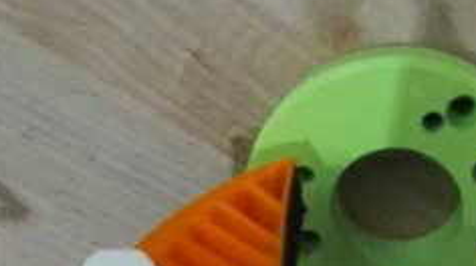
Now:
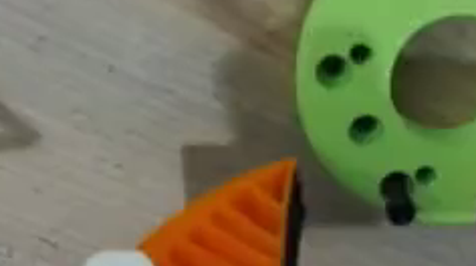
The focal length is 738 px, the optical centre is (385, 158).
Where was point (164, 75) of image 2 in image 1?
[137, 168]
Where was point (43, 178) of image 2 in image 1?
[30, 247]
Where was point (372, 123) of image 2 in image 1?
[317, 235]
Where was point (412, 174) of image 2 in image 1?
out of view
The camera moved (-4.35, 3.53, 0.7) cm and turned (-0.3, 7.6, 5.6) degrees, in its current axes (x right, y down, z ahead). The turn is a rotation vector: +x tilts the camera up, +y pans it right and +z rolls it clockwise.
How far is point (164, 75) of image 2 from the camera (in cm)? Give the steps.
Match in image 1: (137, 168)
Lens distortion: small
Corrected for the turn = (137, 168) rotated by (0.3, -7.6, -5.6) degrees = (25, 195)
Parallax in x = 25 - 164 = -139 px
Pixels from centre = 25 - 385 = -360 px
Depth = (focal length * move right - pixels from centre * move ahead) / parallax = (738 * (-4.35) - (-360) * 0.7) / (-139) = (-3210.3 - (-252)) / (-139) = -2958.3 / (-139) = 21.3 cm
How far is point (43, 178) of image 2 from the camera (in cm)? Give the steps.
Match in image 1: (30, 247)
Lens distortion: small
Corrected for the turn = (30, 247) rotated by (0.3, -7.6, -5.6) degrees = (-88, 292)
Parallax in x = -88 - 43 = -131 px
Pixels from centre = -88 - 385 = -473 px
Depth = (focal length * move right - pixels from centre * move ahead) / parallax = (738 * (-4.35) - (-473) * 0.7) / (-131) = (-3210.3 - (-331.1)) / (-131) = -2879.2 / (-131) = 22.0 cm
